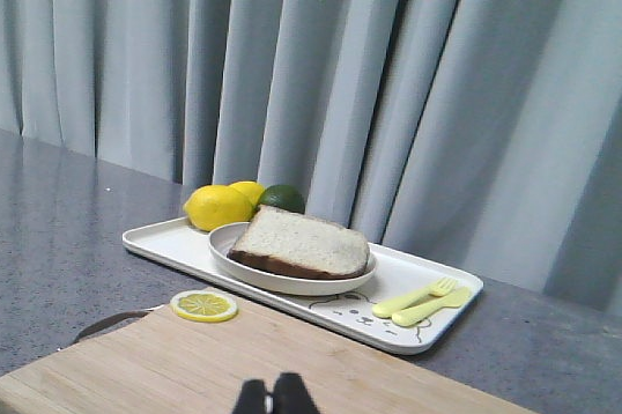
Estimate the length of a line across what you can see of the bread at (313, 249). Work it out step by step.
Physical size: about 13.3 cm
Opposite edges: (244, 233), (365, 262)
Apparent size = sqrt((365 - 244)^2 + (262 - 233)^2) = 124 px
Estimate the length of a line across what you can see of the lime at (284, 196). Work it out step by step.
Physical size: about 5.7 cm
Opposite edges: (264, 192), (304, 201)
Apparent size = sqrt((304 - 264)^2 + (201 - 192)^2) = 41 px
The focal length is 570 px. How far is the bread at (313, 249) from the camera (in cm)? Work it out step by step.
Distance = focal length * physical size / apparent size = 570 * 13.3 / 124 = 61.1 cm
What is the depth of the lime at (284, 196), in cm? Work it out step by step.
Distance = focal length * physical size / apparent size = 570 * 5.7 / 41 = 79.2 cm
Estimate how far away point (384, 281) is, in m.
0.670
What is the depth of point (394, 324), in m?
0.560
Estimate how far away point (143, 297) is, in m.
0.548
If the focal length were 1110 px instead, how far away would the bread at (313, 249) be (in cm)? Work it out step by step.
Distance = focal length * physical size / apparent size = 1110 * 13.3 / 124 = 119.1 cm
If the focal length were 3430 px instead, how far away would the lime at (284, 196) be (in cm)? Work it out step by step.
Distance = focal length * physical size / apparent size = 3430 * 5.7 / 41 = 476.9 cm
